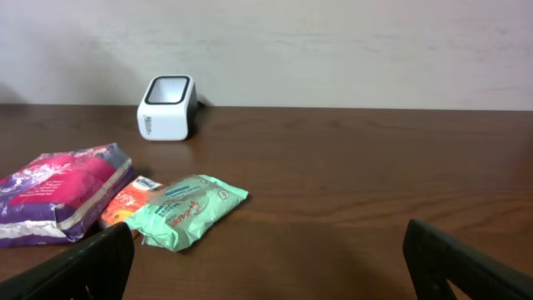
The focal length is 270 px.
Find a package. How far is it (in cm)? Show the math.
Location: (186, 207)
Edge pixels: (142, 242), (216, 178)
Apparent size = √((216 − 142)² + (242 − 178)²) = 98 px
Physical size ≈ 11.1 cm
Distance = focal length × physical size ÷ apparent size = 270 × 11.1 ÷ 98 = 30.6 cm
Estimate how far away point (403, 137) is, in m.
0.481
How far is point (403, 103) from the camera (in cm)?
57.8
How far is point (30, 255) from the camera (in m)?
0.286
